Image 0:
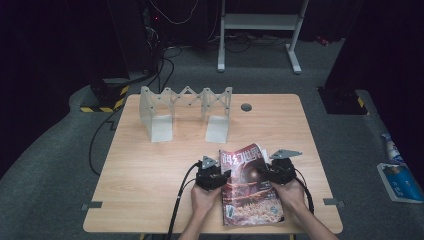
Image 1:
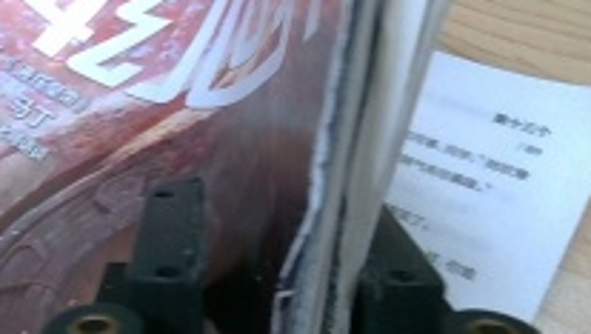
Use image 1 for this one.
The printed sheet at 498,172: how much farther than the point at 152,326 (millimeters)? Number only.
80

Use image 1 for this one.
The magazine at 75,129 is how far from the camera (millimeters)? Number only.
159

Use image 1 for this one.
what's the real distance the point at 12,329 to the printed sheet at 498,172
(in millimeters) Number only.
118

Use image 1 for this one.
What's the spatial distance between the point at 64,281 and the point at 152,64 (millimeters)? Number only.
67

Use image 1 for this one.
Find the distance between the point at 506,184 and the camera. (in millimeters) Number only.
154

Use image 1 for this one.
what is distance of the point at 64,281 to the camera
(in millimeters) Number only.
135

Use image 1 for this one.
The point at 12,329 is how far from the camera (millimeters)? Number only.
128

